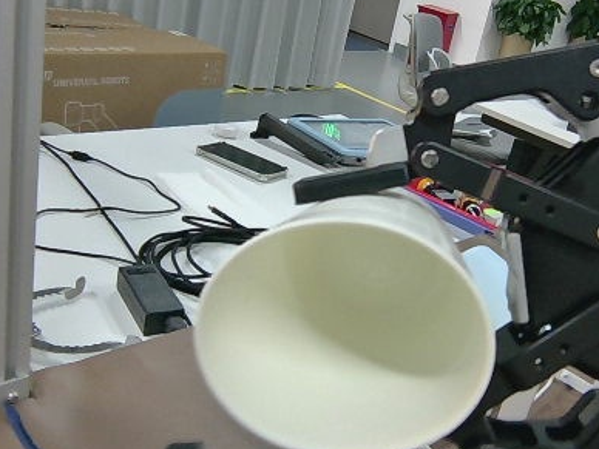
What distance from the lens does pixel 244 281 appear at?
0.718 feet

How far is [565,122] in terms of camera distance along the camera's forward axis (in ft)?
0.794

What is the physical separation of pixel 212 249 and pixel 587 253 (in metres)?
0.810

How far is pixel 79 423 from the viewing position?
1.861 ft

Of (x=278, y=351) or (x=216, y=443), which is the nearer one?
(x=278, y=351)

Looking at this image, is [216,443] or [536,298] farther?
[216,443]

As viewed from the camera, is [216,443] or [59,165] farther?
[59,165]

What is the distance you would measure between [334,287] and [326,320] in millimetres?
11

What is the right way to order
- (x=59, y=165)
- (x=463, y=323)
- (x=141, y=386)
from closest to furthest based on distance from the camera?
(x=463, y=323)
(x=141, y=386)
(x=59, y=165)

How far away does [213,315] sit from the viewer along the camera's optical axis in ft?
0.699

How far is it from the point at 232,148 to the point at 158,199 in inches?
11.18

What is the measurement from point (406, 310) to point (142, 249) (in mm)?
761

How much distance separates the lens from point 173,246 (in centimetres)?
98.1

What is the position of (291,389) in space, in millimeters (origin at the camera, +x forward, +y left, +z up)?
(222, 2, -50)

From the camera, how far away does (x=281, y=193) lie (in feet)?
4.071

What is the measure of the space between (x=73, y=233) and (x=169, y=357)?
39.5 cm

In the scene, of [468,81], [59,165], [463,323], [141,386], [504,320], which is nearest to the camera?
[463,323]

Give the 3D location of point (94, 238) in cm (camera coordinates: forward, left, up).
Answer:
(99.0, 27.2, -1.8)

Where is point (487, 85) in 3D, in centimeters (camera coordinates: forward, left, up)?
(22.8, -6.1, 4.5)

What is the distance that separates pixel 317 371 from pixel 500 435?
63 mm

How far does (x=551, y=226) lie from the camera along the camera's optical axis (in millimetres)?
222

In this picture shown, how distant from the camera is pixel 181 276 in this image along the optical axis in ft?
2.994

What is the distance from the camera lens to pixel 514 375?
23.3cm
